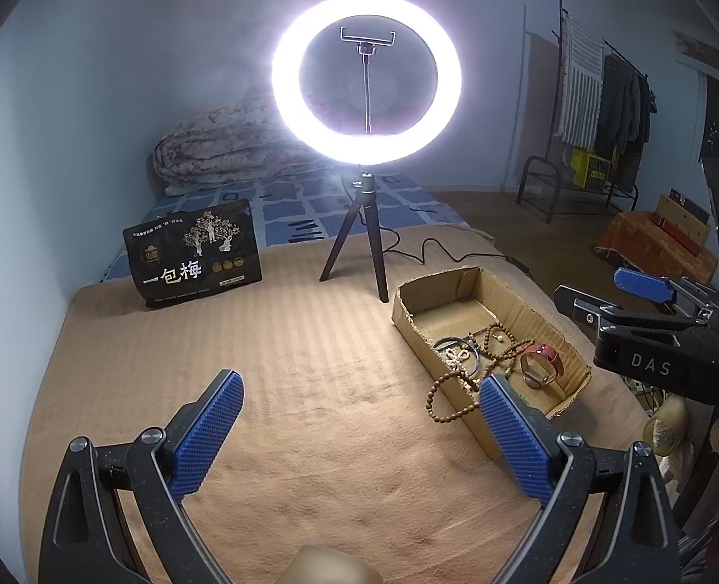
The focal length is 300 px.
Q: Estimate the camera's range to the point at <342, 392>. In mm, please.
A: Close to 347 mm.
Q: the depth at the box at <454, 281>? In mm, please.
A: It's roughly 456 mm from the lens.
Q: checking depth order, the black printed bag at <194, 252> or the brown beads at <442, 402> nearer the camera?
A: It looks like the brown beads is nearer.
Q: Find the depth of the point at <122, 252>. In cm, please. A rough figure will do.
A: 65 cm.
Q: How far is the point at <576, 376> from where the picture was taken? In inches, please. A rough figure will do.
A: Depth: 12 in.
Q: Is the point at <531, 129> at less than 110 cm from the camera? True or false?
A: False
